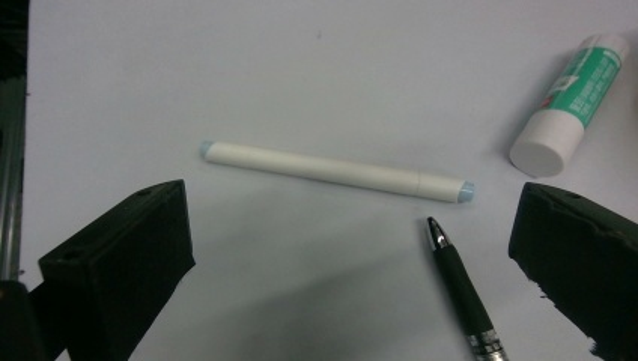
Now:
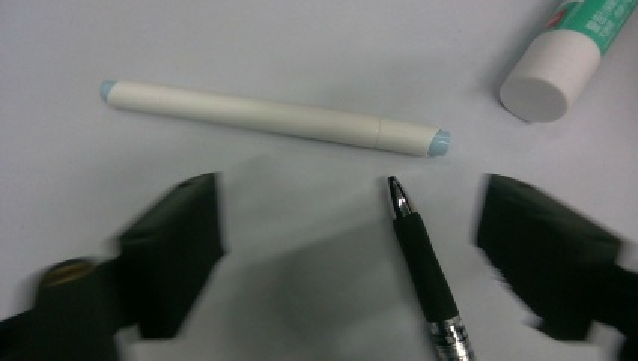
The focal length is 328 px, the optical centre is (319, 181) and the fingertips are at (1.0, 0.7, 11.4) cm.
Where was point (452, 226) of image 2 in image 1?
[480, 258]
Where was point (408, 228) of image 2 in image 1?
[446, 256]
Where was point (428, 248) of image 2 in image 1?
[464, 274]
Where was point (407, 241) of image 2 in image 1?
[446, 267]
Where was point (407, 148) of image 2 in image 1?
[441, 195]
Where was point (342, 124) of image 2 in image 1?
[390, 176]
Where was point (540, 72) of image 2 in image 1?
[540, 139]
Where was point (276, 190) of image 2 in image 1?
[336, 227]
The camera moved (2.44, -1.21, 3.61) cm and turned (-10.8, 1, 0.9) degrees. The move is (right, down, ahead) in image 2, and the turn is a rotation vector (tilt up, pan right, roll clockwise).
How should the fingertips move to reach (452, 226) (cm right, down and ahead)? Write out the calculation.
Same point in image 1: (480, 258)
Lens distortion: small
With the camera's turn undone = (480, 258) rotated by (10.8, -1, -0.9) degrees = (470, 192)
Parallax in y = 192 - 226 = -34 px
Pixels from centre = 192 - 181 = 11 px
Depth = (focal length · move down - pixels from centre · move ahead) / parallax = (328 · (-1.21) - 11 · 3.61) / (-34) = (-396.88 - 39.71) / (-34) = -436.59 / (-34) = 12.8 cm
Right of the camera = (x - centre x) · depth / focal length = (452 - 319) · 12.8 / 328 = 5.2 cm
Down from the camera = (y - centre y) · depth / focal length = (226 - 181) · 12.8 / 328 = 1.8 cm
Offset = (right, down, depth) - fingertips = (5.2, 1.8, 12.8) - (1.0, 0.7, 11.4) = (4.2, 1.1, 1.4) cm
If I closed now, would that point be between the fingertips? maybe
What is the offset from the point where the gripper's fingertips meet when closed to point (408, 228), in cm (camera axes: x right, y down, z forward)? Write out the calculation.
Same point in image 1: (446, 256)
Lens distortion: small
With the camera's turn undone = (446, 256) rotated by (10.8, -1, -0.9) degrees = (437, 191)
Parallax in y = 191 - 228 = -37 px
Pixels from centre = 191 - 181 = 10 px
Depth = (focal length · move down - pixels from centre · move ahead) / parallax = (328 · (-1.21) - 10 · 3.61) / (-37) = (-396.88 - 36.1) / (-37) = -432.98 / (-37) = 11.7 cm
Right of the camera = (x - centre x) · depth / focal length = (408 - 319) · 11.7 / 328 = 3.2 cm
Down from the camera = (y - centre y) · depth / focal length = (228 - 181) · 11.7 / 328 = 1.7 cm
Offset = (right, down, depth) - fingertips = (3.2, 1.7, 11.7) - (1.0, 0.7, 11.4) = (2.2, 1.0, 0.3) cm
If I closed now, would that point be between the fingertips? maybe
